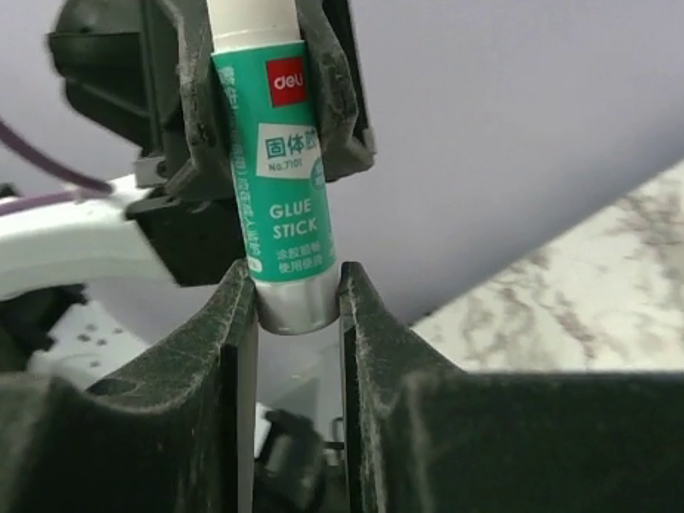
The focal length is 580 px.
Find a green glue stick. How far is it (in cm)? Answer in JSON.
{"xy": [259, 52], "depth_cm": 10.8}
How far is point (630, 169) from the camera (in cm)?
69.0
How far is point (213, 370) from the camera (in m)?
0.082
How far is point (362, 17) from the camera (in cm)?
62.9
